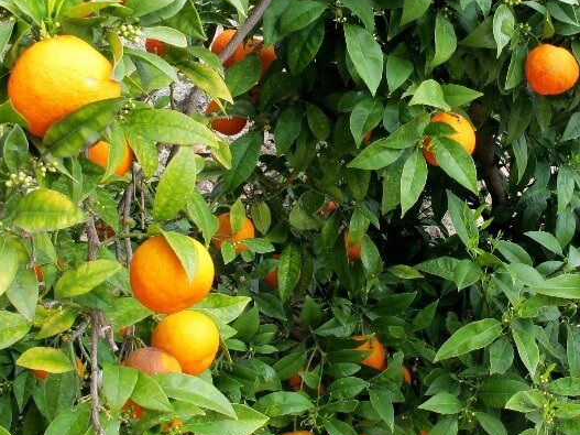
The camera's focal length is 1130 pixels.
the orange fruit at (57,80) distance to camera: 77.4 cm
